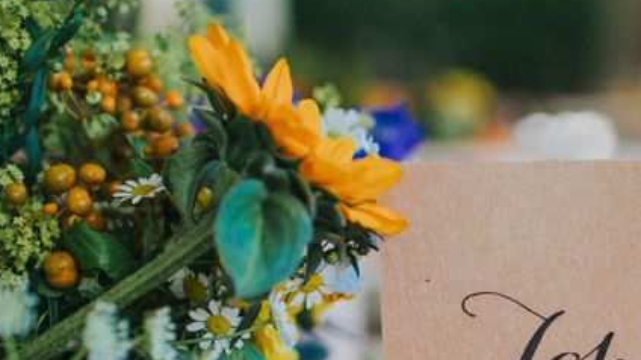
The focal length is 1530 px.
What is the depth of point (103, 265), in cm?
51.9
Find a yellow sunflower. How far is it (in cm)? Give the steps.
Location: (300, 130)
Endpoints: (192, 35), (405, 226)
Size in the image = √((405 − 192)² + (226 − 35)²) = 286 px
Physical size ≈ 8.8 cm
Depth = focal length × physical size ÷ size in the image = 1530 × 8.8 ÷ 286 = 47.1 cm
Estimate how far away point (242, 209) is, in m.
0.456
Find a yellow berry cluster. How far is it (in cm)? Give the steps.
Location: (127, 97)
Endpoints: (64, 58), (191, 133)
Size in the image = √((191 − 64)² + (133 − 58)²) = 147 px
Physical size ≈ 5.5 cm
Depth = focal length × physical size ÷ size in the image = 1530 × 5.5 ÷ 147 = 57.2 cm
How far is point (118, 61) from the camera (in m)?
0.570
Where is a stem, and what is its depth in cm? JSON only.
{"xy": [59, 335], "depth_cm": 49.7}
